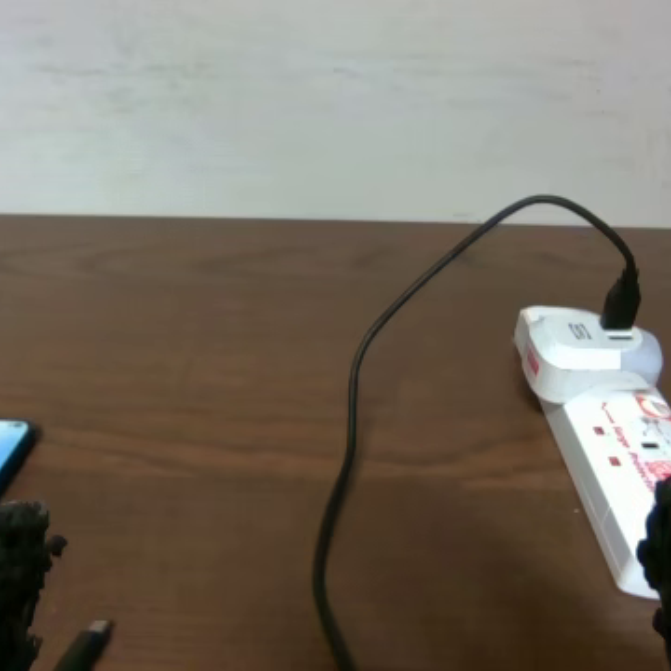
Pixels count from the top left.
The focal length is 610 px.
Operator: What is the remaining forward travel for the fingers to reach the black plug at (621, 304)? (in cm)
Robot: approximately 23.0 cm
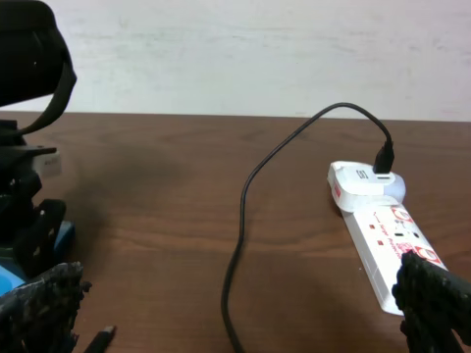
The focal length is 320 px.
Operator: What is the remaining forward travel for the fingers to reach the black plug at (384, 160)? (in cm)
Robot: approximately 23.0 cm
